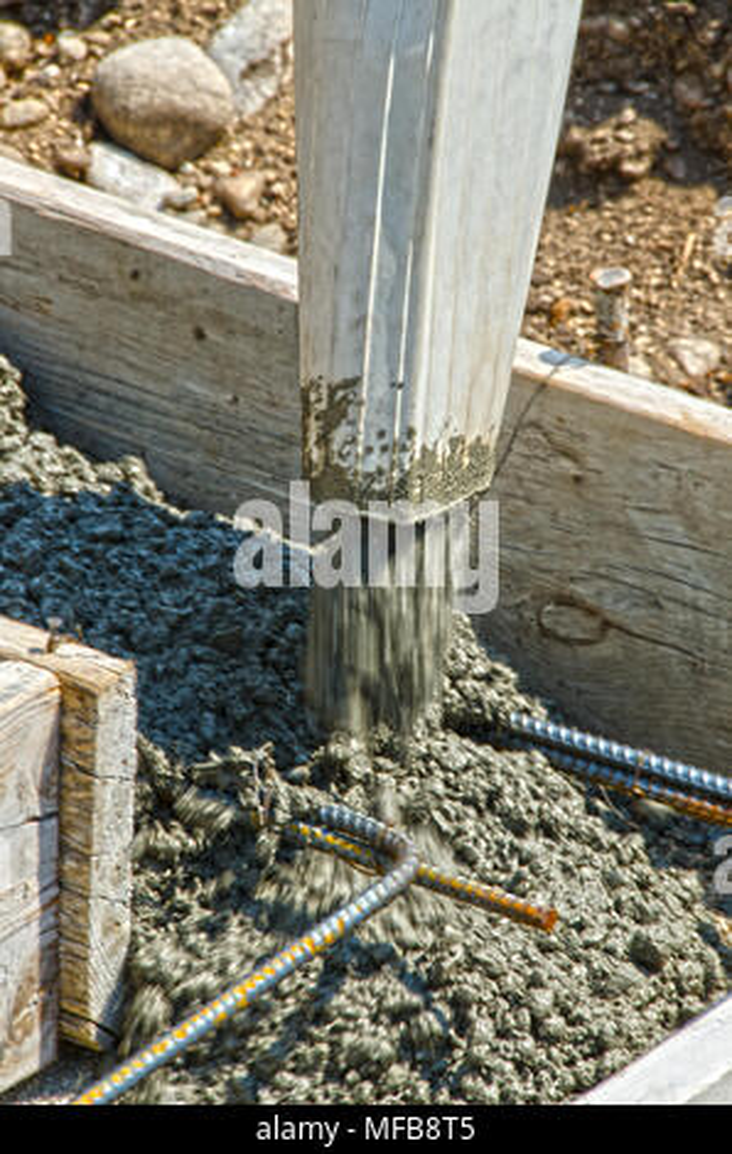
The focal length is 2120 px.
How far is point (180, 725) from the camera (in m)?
1.669
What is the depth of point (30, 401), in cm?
204.0
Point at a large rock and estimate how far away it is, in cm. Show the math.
Pixel: (163, 99)
Edges: (97, 74), (227, 123)
Apparent size = √((227 − 97)² + (123 − 74)²) = 139 px
True size ≈ 17.9 cm
Depth = focal length × true size ÷ apparent size = 2120 × 17.9 ÷ 139 = 273.0 cm
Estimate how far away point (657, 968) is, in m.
1.628
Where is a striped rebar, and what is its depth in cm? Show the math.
Pixel: (278, 963)
Edges: (72, 1103), (408, 840)
Apparent size = √((408 − 72)² + (1103 − 840)²) = 427 px
True size ≈ 29.5 cm
Depth = focal length × true size ÷ apparent size = 2120 × 29.5 ÷ 427 = 146.5 cm
